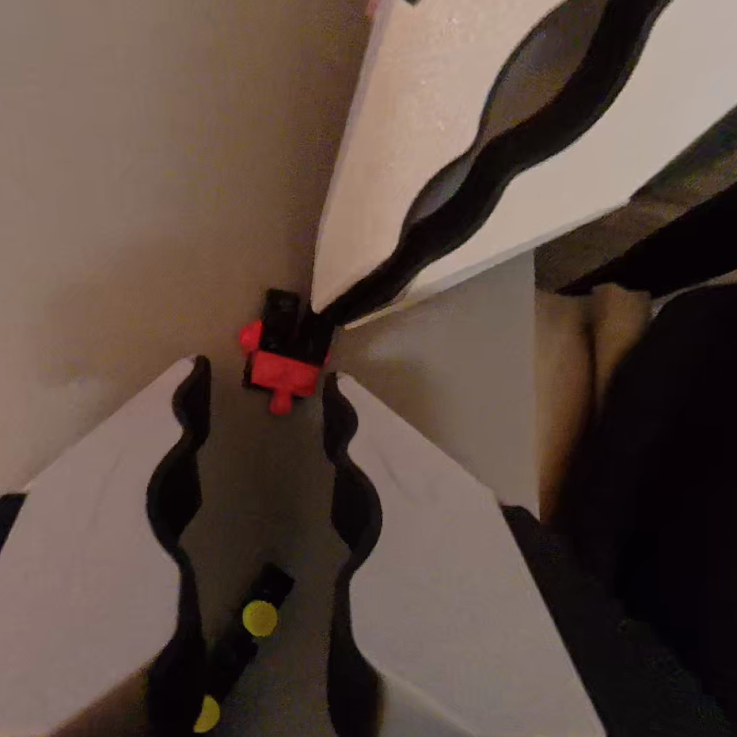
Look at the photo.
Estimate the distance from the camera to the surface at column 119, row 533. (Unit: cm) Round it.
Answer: Roughly 8 centimeters.
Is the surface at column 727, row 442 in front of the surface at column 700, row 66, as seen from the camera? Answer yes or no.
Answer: No.
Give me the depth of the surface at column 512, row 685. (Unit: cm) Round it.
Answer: Roughly 7 centimeters.
